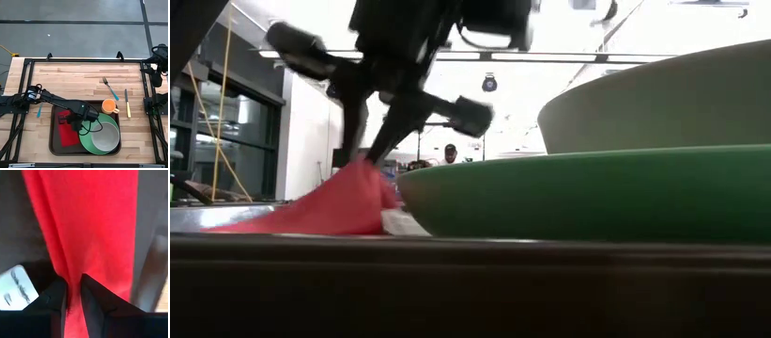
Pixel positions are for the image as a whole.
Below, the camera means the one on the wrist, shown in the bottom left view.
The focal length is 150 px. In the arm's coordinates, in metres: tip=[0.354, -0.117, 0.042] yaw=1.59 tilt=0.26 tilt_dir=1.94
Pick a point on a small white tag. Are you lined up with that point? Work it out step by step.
Small white tag: at (13, 287)
Spot straight below the gripper: (67, 271)
Error right in the picture ≈ -0.047 m
Error up in the picture ≈ -0.018 m
Picture right, in the arm's axes = (cos(yaw), sin(yaw)) = (cos(1.59), sin(1.59)) = (-0.019, 1.000)
Picture up, in the arm's axes = (-sin(yaw), cos(yaw)) = (-1.000, -0.019)
Move = error right × picture right + error up × picture up = -0.047 × (-0.019, 1.000) + (-0.018) × (-1.000, -0.019) = (0.019, -0.047) m
Target = tip + move = (0.354, -0.117) + (0.019, -0.047) = (0.373, -0.164) m
Length of the move = √(0.019² + (-0.047)²) = 0.051 m
Lined up (within 0.02 m)? 0.051 ≥ 0.02, so no
